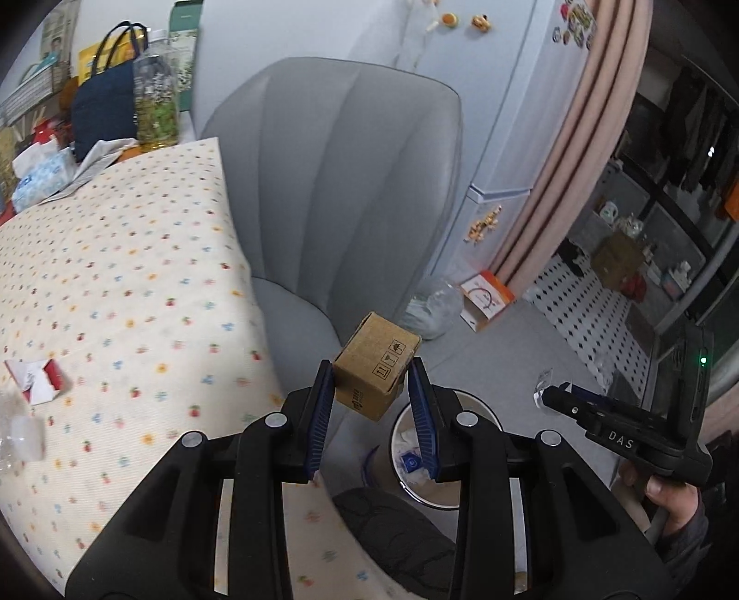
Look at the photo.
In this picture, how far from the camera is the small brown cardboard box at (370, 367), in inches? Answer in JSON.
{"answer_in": 4.5}
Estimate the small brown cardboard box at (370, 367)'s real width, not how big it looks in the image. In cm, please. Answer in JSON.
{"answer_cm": 2.8}
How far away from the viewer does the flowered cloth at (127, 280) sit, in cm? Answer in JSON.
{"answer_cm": 17.3}
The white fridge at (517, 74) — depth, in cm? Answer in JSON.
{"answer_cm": 51.8}
